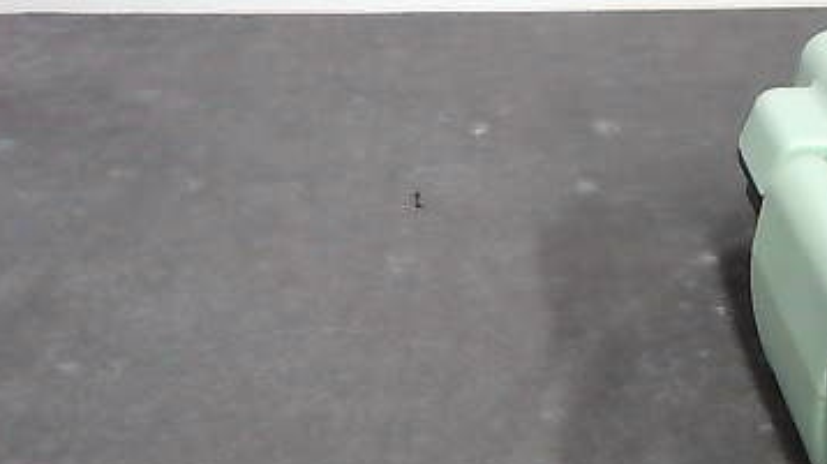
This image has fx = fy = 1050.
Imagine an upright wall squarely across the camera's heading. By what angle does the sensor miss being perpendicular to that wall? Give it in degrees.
62 deg
